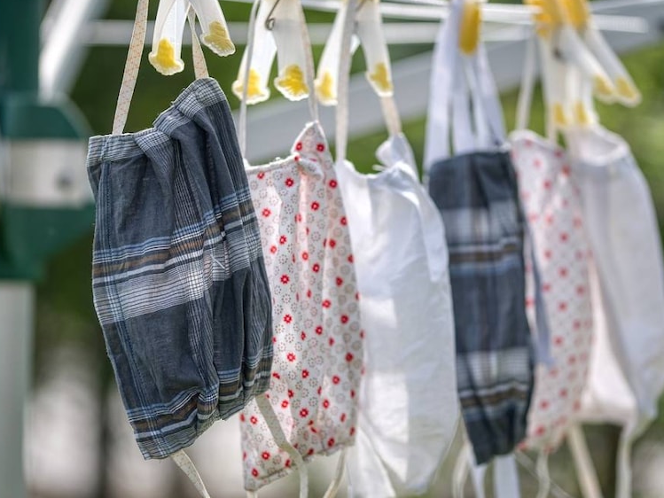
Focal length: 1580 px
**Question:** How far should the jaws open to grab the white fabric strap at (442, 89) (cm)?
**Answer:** Roughly 1.3 centimeters.

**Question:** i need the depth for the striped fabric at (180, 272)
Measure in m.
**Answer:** Roughly 0.703 meters.

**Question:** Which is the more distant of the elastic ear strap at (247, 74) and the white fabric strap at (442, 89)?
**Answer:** The white fabric strap.

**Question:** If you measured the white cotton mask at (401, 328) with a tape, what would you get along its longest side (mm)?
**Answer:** Roughly 189 millimeters.

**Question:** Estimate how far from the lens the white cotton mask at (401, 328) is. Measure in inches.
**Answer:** Roughly 32.5 inches.

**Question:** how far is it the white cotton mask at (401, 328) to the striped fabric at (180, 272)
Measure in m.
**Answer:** Roughly 0.163 meters.

